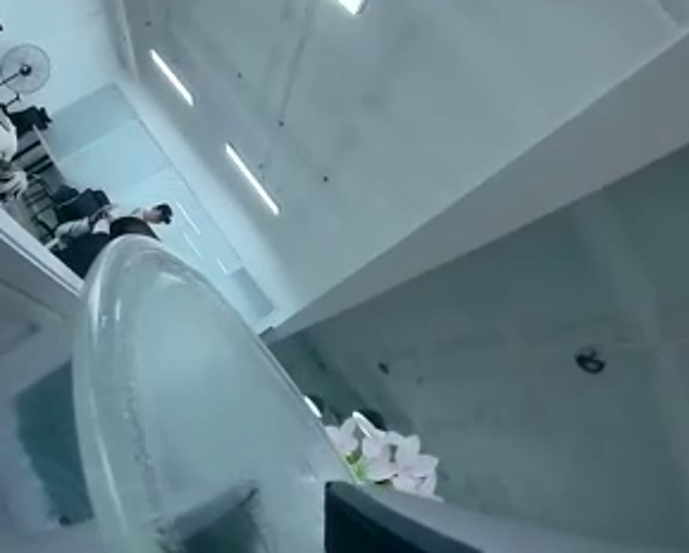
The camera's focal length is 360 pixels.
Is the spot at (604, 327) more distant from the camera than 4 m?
No.

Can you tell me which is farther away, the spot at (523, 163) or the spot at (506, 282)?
The spot at (506, 282).

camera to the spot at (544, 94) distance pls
1.92 m.

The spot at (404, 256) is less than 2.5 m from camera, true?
Yes.

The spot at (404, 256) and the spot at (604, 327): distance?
1.40 m.

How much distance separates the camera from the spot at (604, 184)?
0.95 m.

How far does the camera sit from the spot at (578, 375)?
2.38 m.

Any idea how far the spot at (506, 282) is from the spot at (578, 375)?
0.85 m.

